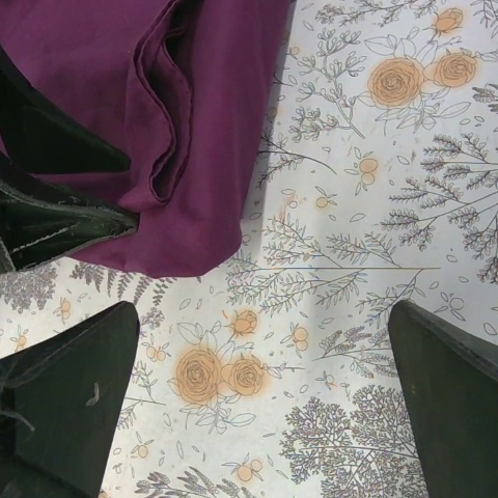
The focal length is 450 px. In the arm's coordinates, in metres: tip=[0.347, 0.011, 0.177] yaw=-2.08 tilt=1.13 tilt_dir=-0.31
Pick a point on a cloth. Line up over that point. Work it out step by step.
Cloth: at (153, 67)
Where the gripper would land: (364, 331)
Gap right in the image ≈ -0.118 m
Gap up in the image ≈ 0.178 m
Image right, in the arm's axes = (cos(yaw), sin(yaw)) = (cos(-2.08), sin(-2.08)) = (-0.487, -0.873)
Image up, in the arm's axes = (-sin(yaw), cos(yaw)) = (0.873, -0.487)
Move = gap right × image right + gap up × image up = -0.118 × (-0.487, -0.873) + 0.178 × (0.873, -0.487) = (0.213, 0.016) m
Target = tip + move = (0.347, 0.011) + (0.213, 0.016) = (0.560, 0.027) m
Length of the move = √(0.213² + 0.016²) = 0.214 m
Lined up already (within 0.02 m)? 0.214 ≥ 0.02, so no
